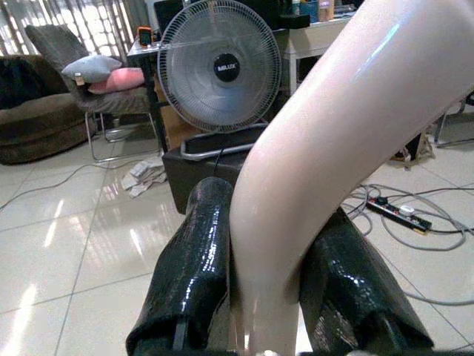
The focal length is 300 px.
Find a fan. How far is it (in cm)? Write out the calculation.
Location: (219, 62)
Endpoints: (158, 67), (280, 67)
Size in the image = 280 − 158 = 122 px
Real size ≈ 42.2 cm
Distance = focal length × real size / size in the image = 300 × 42.2 / 122 = 103.8 cm
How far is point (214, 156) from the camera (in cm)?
108.4
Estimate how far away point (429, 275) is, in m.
0.892
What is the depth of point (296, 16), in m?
1.134
